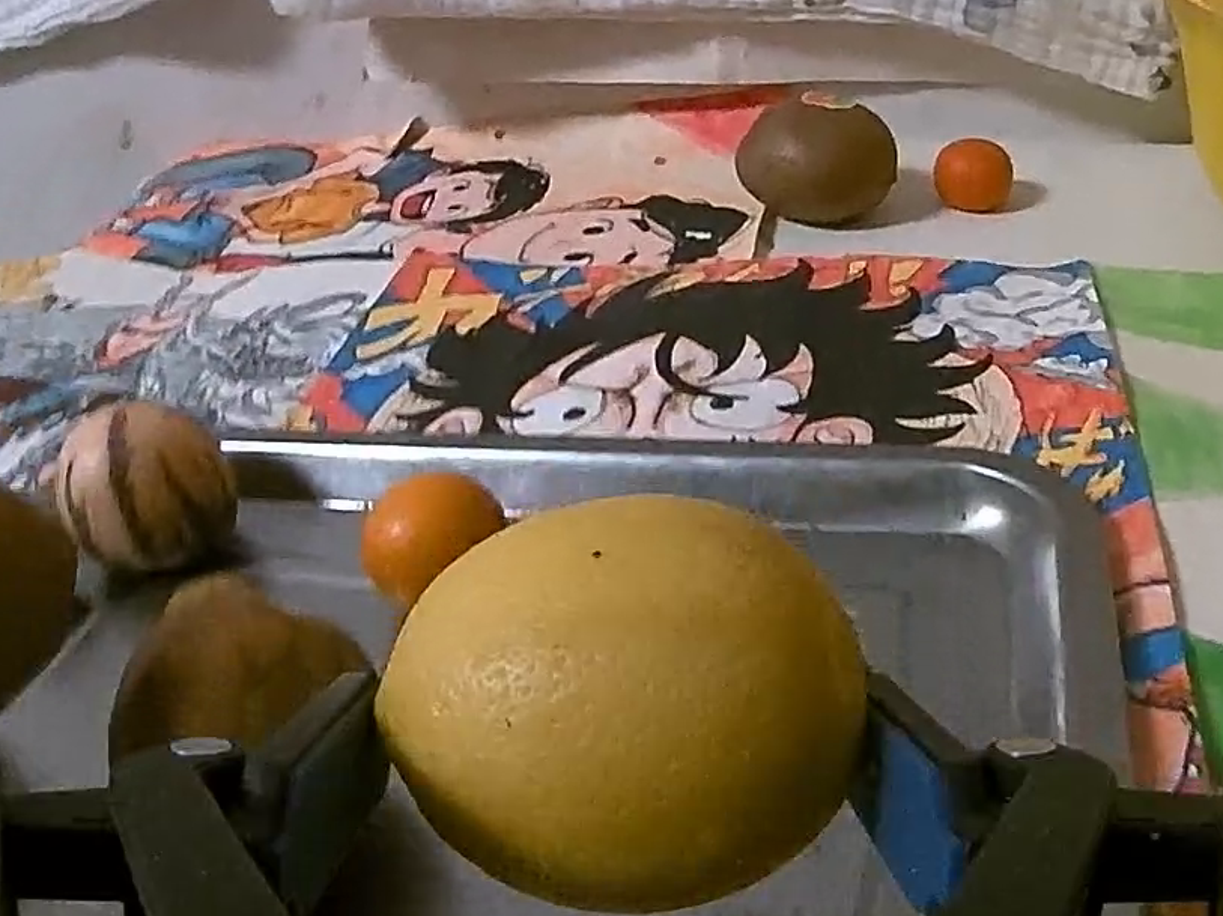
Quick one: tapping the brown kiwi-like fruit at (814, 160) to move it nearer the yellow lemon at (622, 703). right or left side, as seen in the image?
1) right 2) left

1

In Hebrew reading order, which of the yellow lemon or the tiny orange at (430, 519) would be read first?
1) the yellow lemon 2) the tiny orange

1

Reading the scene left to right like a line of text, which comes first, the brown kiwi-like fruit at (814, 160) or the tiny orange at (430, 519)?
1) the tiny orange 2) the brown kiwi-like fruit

1

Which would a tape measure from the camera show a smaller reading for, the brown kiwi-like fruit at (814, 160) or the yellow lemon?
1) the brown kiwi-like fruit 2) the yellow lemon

2

